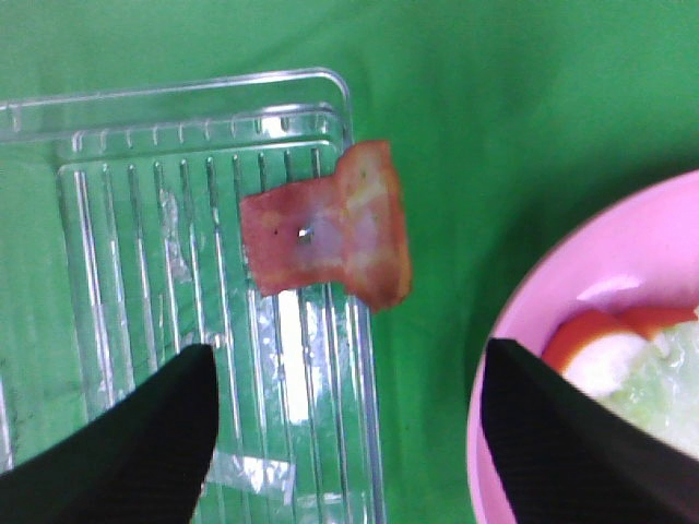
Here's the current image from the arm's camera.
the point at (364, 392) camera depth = 23.0cm
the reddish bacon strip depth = 22.2cm
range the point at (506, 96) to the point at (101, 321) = 19.4cm
